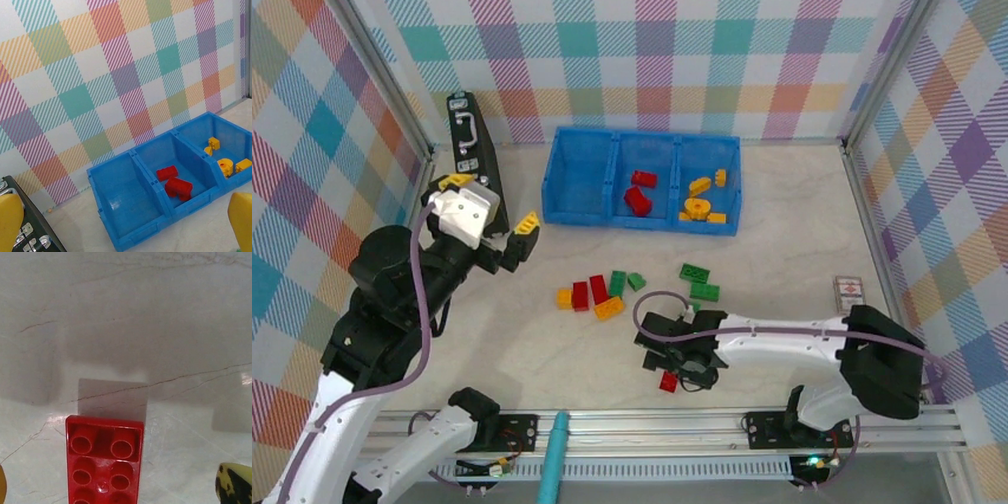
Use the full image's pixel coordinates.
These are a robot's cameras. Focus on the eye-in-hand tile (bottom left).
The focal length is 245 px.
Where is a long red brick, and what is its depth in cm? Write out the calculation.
Pixel: (104, 474)
Endpoints: (68, 474), (139, 474)
Apparent size = 139 - 68 = 71 px
Physical size ~ 3.1 cm
Distance = focal length * physical size / apparent size = 245 * 3.1 / 71 = 10.7 cm
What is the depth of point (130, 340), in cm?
10.3
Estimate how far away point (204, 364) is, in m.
0.10
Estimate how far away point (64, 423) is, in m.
0.12
